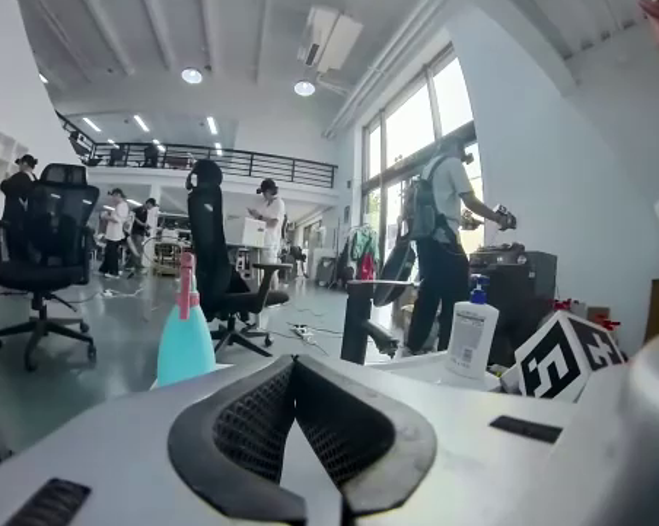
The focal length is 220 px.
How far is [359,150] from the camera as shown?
230.11 inches

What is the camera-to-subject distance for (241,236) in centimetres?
200.7

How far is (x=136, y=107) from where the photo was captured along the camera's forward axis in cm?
418.1

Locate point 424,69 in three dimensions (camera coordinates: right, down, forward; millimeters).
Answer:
(2103, -3849, 3483)

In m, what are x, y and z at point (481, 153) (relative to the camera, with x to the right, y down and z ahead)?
(2.001, -1.349, 2.440)

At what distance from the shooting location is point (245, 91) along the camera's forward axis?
5.26m

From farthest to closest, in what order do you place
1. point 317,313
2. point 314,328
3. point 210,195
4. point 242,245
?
point 317,313 > point 314,328 > point 242,245 > point 210,195

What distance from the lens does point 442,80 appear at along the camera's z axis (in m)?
3.25

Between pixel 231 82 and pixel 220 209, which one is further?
pixel 231 82

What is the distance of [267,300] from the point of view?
1.22 metres

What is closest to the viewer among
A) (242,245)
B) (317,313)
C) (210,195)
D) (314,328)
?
(210,195)

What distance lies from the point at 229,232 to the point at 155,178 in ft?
15.63

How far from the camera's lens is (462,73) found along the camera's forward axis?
241.8 centimetres

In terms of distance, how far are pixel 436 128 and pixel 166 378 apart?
4.62 metres

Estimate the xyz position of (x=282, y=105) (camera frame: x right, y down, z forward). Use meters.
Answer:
(-1.321, -4.872, 5.765)

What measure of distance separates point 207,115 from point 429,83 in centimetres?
586.9

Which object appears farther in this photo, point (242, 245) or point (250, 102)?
point (250, 102)

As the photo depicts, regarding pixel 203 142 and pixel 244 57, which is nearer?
pixel 244 57

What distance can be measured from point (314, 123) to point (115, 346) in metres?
7.33

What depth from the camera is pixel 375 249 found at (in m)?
5.09

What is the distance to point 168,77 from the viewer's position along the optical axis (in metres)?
4.26

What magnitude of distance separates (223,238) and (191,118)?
275.17 inches

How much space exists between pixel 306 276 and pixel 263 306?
5698mm
